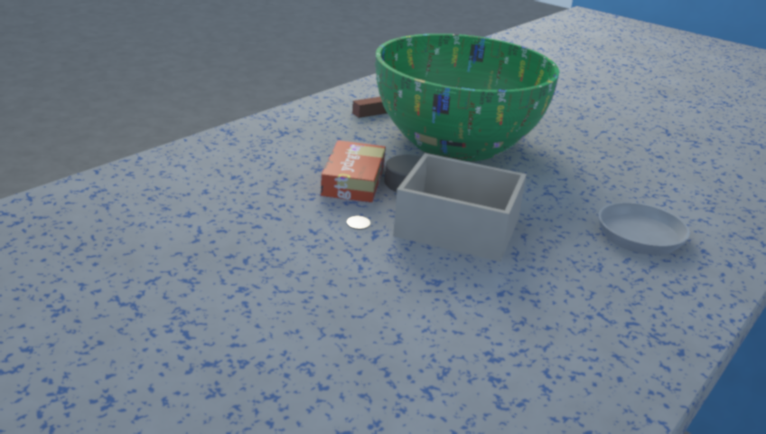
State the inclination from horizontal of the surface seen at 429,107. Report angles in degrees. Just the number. 81
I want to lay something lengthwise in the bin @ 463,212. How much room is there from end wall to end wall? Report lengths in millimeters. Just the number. 94
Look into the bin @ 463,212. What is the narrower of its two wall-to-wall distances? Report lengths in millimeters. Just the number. 80
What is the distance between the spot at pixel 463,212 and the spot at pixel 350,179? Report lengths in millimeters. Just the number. 137
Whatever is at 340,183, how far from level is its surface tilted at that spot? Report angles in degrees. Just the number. 90
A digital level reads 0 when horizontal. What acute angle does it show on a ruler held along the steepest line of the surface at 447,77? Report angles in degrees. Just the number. 67
